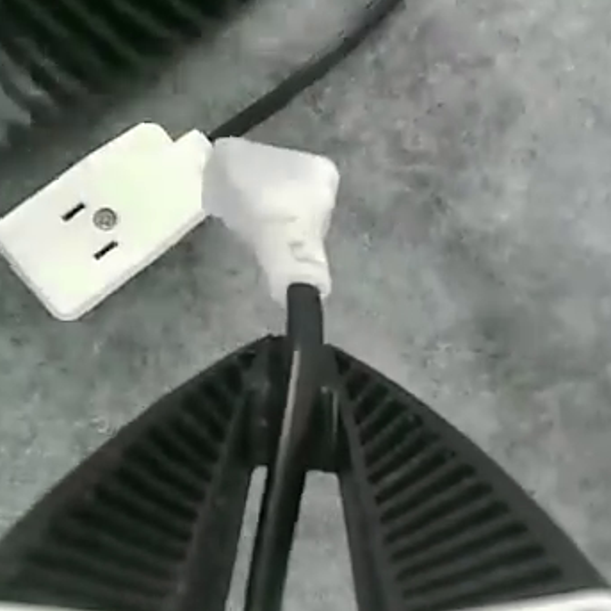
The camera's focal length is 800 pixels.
From end to end, how long is the outlet socket (centimetres)? Don't use digits.
Six centimetres
At what distance from the camera does the outlet socket appear (centimetres)? Don't use digits.
Twenty centimetres
I'm curious how wide the outlet socket is. Answer in centimetres. Don't use digits.
Three centimetres
